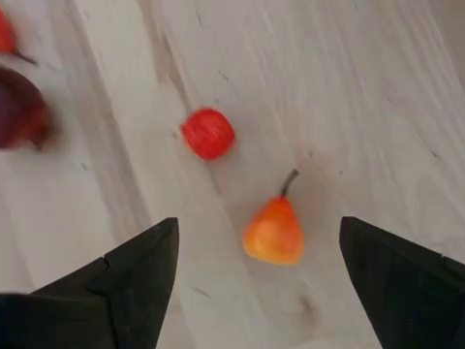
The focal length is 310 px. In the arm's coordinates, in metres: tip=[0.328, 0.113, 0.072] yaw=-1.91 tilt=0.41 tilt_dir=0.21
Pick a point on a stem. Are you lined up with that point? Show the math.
Stem: at (294, 174)
Where the gripper would land: (272, 210)
Error right in the picture ≈ 0.011 m
Error up in the picture ≈ 0.019 m
Picture right, in the arm's axes = (cos(yaw), sin(yaw)) = (cos(-1.91), sin(-1.91)) = (-0.333, -0.943)
Picture up, in the arm's axes = (-sin(yaw), cos(yaw)) = (0.943, -0.333)
Move = error right * picture right + error up * picture up = 0.011 * (-0.333, -0.943) + 0.019 * (0.943, -0.333) = (0.014, -0.017) m
New position = tip + move = (0.328, 0.113) + (0.014, -0.017) = (0.342, 0.096) m
Distance to move = sqrt(0.014^2 + (-0.017)^2) = 0.022 m
Lined up (within 0.02 m)? 0.022 >= 0.02, so no
